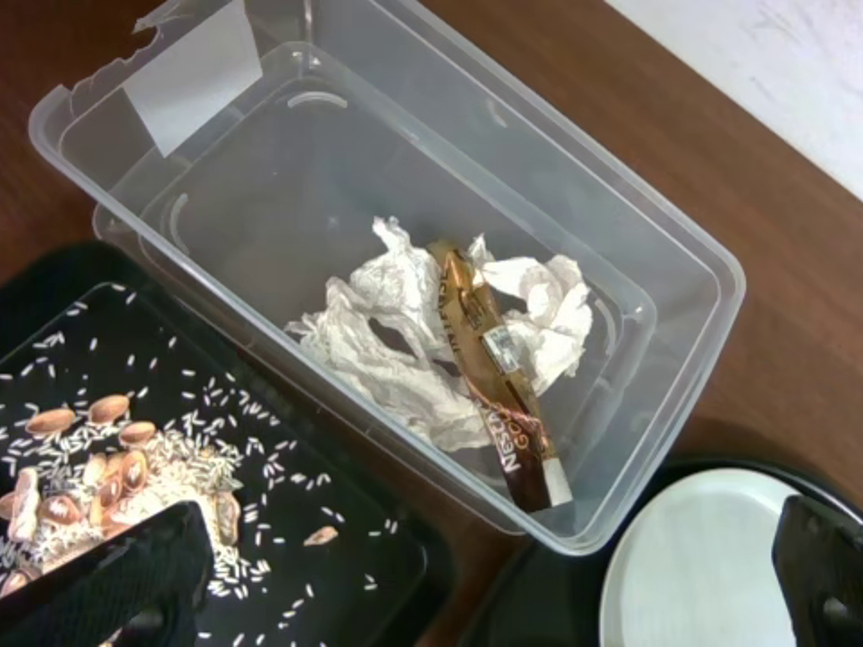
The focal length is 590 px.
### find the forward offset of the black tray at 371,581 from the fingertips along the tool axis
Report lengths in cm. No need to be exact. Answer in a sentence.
Counting only the direction the gripper points, the black tray at 371,581 is ahead of the jaw tips by 16 centimetres.

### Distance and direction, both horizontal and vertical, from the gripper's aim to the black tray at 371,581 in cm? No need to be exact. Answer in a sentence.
Getting the TCP in line with the black tray at 371,581 takes 7 centimetres left and 20 centimetres down.

